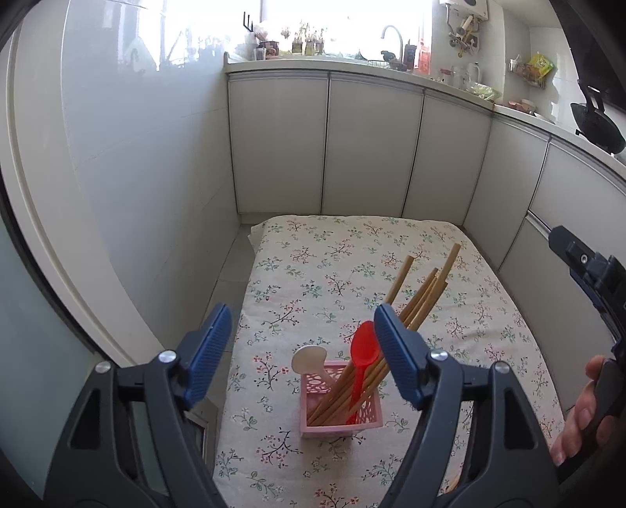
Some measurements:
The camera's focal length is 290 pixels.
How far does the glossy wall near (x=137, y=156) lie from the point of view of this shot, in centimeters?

35.4 centimeters.

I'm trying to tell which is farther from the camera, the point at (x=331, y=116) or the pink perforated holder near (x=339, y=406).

The point at (x=331, y=116).

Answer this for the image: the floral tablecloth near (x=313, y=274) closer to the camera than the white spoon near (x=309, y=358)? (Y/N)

N.

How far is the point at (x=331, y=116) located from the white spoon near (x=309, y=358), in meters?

0.862 meters.

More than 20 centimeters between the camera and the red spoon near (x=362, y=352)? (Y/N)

N.

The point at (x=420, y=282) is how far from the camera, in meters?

0.447 meters.

